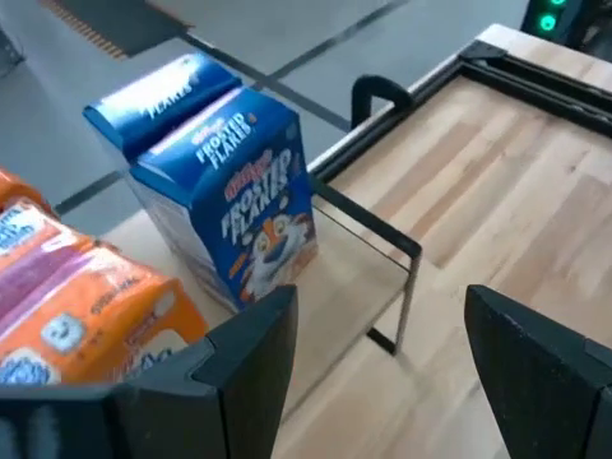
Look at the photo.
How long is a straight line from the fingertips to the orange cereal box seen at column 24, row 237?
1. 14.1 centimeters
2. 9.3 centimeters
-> 1.
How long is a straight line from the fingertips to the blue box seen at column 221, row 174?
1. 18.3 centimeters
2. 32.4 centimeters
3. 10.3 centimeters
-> 3.
